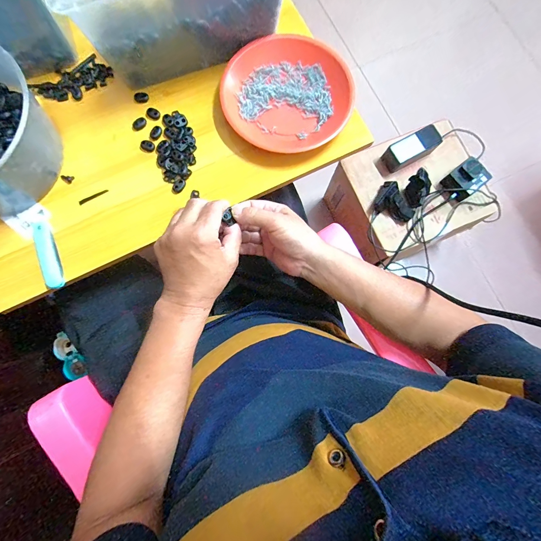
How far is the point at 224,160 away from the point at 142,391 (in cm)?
36.6

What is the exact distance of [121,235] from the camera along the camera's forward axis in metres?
0.43

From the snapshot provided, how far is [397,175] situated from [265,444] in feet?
2.24

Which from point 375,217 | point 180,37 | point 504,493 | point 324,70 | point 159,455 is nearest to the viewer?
point 504,493

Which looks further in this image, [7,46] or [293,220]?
[7,46]

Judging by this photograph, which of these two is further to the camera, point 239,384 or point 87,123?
point 87,123

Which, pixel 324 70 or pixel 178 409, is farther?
pixel 324 70

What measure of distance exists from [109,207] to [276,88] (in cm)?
31.4

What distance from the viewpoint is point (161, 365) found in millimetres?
306

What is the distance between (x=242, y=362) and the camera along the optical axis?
0.33m

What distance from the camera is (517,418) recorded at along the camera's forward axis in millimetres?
191

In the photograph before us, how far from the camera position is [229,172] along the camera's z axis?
494 millimetres

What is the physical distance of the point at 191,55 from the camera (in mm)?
431

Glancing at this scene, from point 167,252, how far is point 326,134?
0.29 meters

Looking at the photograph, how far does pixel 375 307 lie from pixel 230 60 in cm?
42.7

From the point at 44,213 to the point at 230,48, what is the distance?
1.221 ft

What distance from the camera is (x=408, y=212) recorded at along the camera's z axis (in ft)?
2.28

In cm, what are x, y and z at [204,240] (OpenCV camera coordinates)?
(-7.0, -3.2, 30.3)

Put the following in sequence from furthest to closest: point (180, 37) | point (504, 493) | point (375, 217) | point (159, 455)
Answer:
point (375, 217) > point (180, 37) > point (159, 455) > point (504, 493)

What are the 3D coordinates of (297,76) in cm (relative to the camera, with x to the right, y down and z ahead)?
(4.2, -30.4, 45.1)

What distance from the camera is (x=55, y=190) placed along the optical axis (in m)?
0.43

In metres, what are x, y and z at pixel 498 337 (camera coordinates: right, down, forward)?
(0.245, 0.072, 0.309)

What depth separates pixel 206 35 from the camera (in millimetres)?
409
